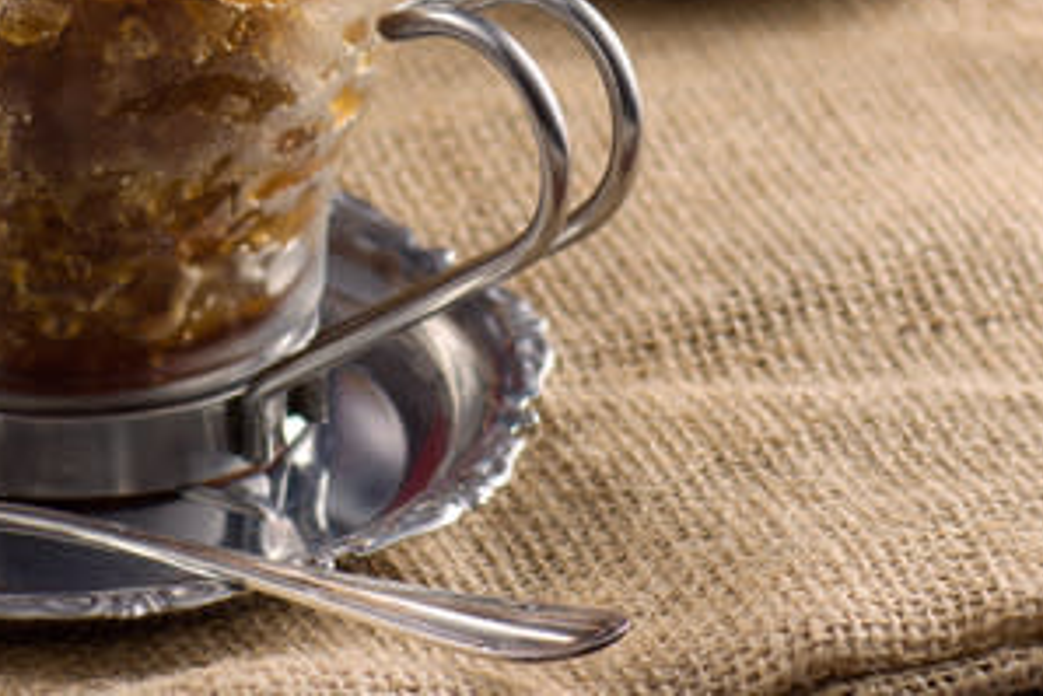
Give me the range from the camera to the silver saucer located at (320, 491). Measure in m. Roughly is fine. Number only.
0.62
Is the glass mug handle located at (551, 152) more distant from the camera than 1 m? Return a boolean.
False
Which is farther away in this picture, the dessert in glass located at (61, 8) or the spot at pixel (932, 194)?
spot at pixel (932, 194)
